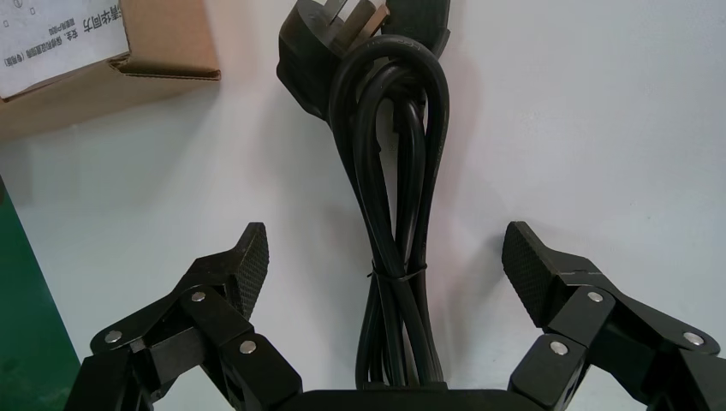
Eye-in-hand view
(1) Which of the two, pixel [360, 283] or pixel [100, 382], is further from the camera?
Solution: Pixel [360, 283].
(2) Estimate the camera's range to pixel [205, 92].
Solution: 0.193 m.
(3) Straight-line distance, pixel [100, 382] to pixel [205, 92]?
Solution: 0.152 m.
(4) Depth check: is pixel [348, 98] in front of pixel [90, 256] from the camera's point of view? Return a boolean.
Solution: True
(5) Which is nearer in depth, pixel [663, 285] or pixel [334, 324]?
Solution: Pixel [663, 285].
